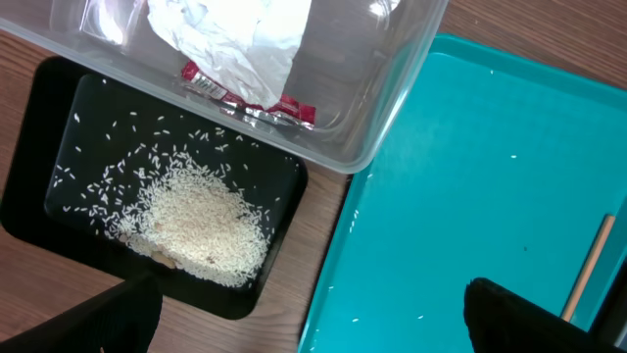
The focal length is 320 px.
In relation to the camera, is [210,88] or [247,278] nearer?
[210,88]

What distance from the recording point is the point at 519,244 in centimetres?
34.9

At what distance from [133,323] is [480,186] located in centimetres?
34.2

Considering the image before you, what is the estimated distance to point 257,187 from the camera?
1.122 ft

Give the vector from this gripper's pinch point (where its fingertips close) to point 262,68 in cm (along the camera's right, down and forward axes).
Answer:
(-4.6, -13.2, 18.9)

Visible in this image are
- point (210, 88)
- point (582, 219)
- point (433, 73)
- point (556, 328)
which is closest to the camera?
point (556, 328)

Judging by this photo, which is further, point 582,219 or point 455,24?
point 582,219

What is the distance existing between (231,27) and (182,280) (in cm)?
27.0

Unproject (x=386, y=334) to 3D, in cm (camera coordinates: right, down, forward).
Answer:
(8.4, 18.3, 37.0)

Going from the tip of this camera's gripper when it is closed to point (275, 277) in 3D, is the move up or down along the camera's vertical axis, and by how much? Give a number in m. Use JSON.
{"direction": "down", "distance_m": 0.081}

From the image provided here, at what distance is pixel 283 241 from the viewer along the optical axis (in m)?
0.356

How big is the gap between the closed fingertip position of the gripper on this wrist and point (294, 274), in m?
0.279

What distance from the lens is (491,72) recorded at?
12.53 inches

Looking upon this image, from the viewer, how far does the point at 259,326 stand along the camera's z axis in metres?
0.374

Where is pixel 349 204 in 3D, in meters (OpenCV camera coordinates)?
(0.037, 0.028, 0.339)

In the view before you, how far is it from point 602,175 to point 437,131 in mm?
185

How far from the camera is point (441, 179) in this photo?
0.338 m

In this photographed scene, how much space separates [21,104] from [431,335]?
520 mm

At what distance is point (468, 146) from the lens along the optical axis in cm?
33.2

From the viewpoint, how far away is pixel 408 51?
239 millimetres

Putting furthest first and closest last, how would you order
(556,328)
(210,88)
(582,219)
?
(582,219) > (210,88) > (556,328)

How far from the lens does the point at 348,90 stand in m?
0.324

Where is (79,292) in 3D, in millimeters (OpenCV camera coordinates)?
(-275, 134, 368)

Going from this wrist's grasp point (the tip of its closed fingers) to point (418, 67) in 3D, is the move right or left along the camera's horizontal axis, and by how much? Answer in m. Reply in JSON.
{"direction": "right", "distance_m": 0.074}

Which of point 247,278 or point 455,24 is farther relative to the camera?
point 247,278

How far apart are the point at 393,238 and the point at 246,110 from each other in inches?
8.10
